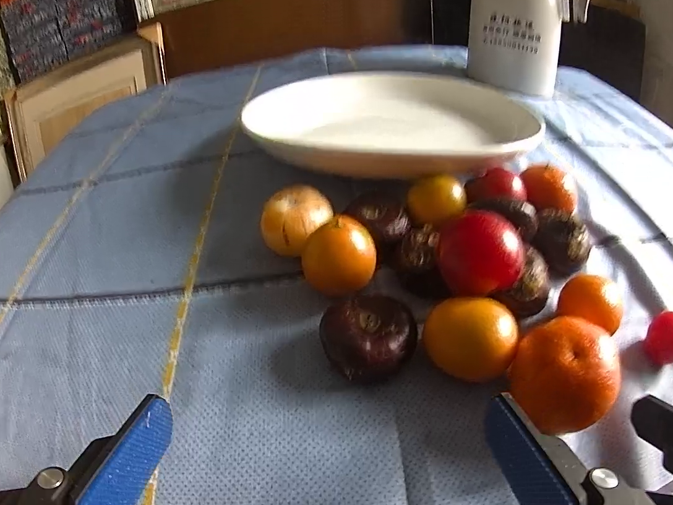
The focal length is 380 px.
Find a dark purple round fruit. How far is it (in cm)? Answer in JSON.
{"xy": [368, 335], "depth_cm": 15.3}
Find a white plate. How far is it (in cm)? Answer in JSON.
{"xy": [355, 123], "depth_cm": 34.4}
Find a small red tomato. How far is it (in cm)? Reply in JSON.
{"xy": [479, 249], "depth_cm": 14.8}
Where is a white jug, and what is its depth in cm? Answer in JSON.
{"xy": [519, 6], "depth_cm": 34.5}
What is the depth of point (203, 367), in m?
0.170
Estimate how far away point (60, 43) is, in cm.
89.7
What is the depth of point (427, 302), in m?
0.188
